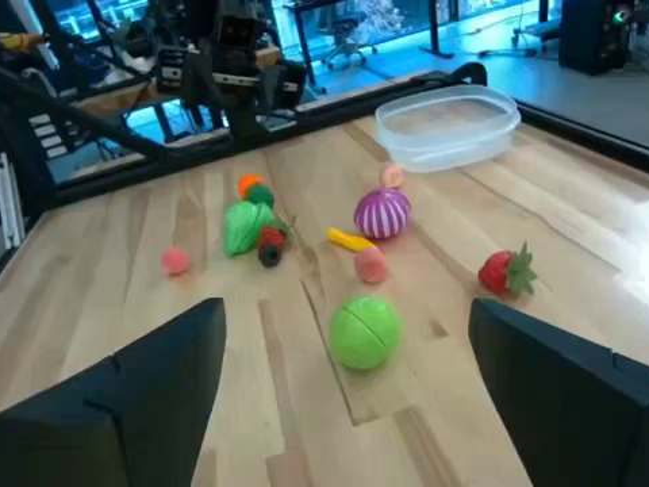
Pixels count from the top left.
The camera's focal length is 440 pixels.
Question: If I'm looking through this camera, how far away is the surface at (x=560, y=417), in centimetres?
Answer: 8.1 centimetres.

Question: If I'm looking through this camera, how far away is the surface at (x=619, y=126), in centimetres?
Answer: 237.2 centimetres.

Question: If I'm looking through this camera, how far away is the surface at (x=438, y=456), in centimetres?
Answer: 25.1 centimetres.

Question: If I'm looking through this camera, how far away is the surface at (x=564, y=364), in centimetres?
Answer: 8.0 centimetres.

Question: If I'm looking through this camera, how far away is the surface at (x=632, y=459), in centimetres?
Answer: 6.6 centimetres.

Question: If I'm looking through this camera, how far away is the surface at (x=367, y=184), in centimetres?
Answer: 55.5 centimetres.

